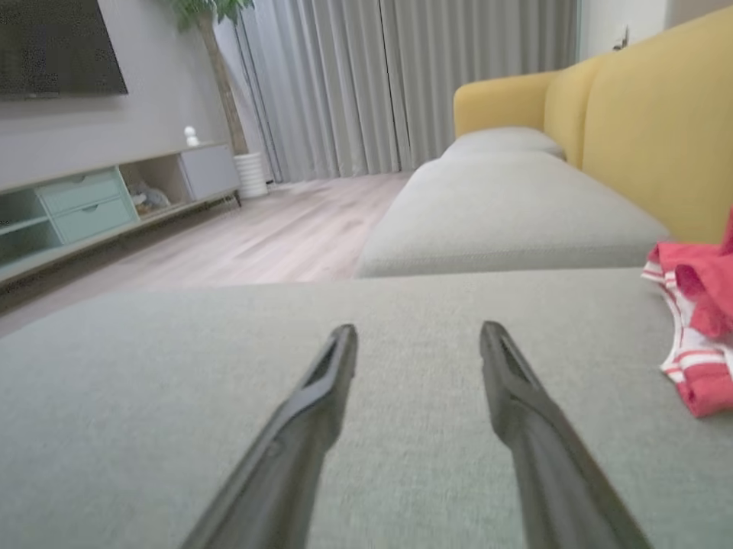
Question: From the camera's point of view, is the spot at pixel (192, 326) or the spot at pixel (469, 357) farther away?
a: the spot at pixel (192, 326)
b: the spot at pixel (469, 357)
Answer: a

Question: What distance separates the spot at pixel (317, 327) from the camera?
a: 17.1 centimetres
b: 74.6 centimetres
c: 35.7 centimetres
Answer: c

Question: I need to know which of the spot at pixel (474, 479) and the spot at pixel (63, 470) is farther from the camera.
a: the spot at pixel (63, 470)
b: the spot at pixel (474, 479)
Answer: a

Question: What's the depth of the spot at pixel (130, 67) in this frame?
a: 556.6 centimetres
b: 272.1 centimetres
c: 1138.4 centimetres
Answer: b

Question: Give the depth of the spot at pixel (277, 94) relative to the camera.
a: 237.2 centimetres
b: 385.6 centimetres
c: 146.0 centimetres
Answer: b

